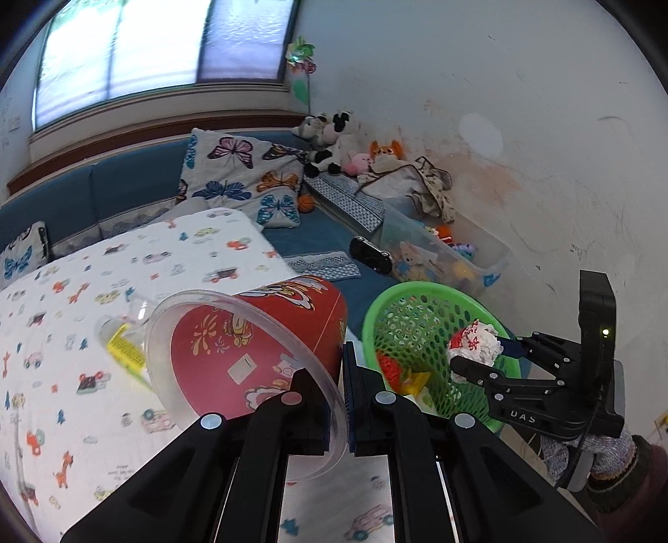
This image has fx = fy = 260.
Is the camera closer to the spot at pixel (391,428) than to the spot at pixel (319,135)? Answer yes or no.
yes
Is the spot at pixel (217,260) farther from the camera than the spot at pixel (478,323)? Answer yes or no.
yes
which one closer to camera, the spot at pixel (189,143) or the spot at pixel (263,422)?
The spot at pixel (263,422), I think.
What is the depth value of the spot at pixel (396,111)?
Close to 0.964 metres.
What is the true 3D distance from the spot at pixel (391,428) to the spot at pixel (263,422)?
They're about 0.038 metres apart.
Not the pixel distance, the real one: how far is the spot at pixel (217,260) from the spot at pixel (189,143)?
roughly 0.881 metres
